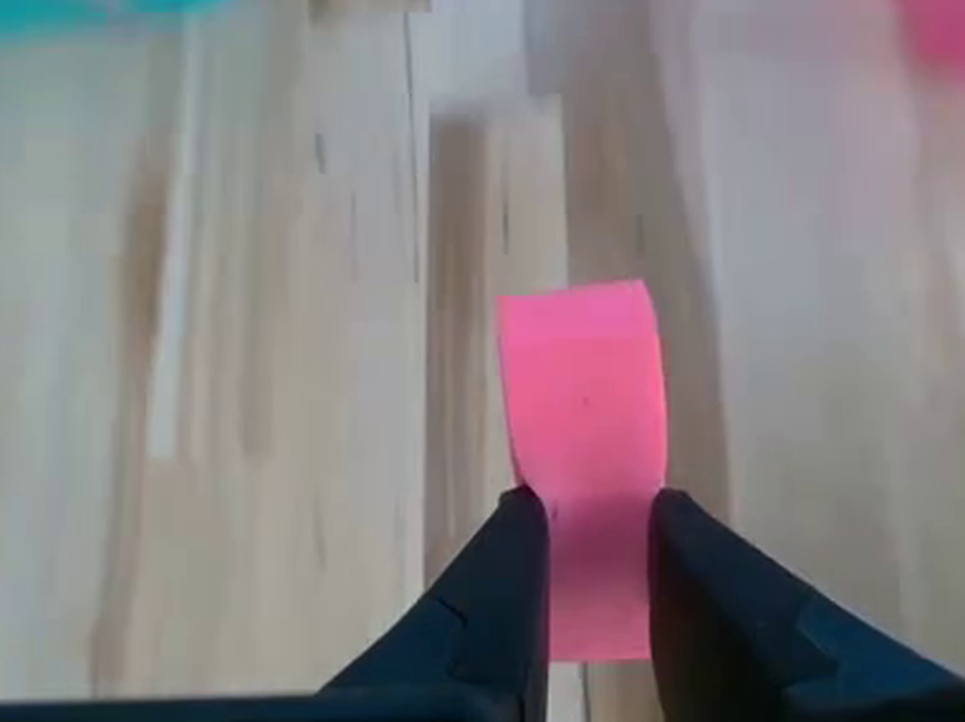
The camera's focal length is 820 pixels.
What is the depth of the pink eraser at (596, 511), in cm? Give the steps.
Real size ≈ 4.6 cm
Endpoints: (572, 287), (613, 656)
Apparent size = √((613 - 572)² + (656 - 287)²) = 371 px
Distance from the camera = focal length × real size / apparent size = 820 × 4.6 / 371 = 10.2 cm
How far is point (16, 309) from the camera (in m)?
0.264
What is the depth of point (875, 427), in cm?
23.0
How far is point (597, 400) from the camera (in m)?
0.098
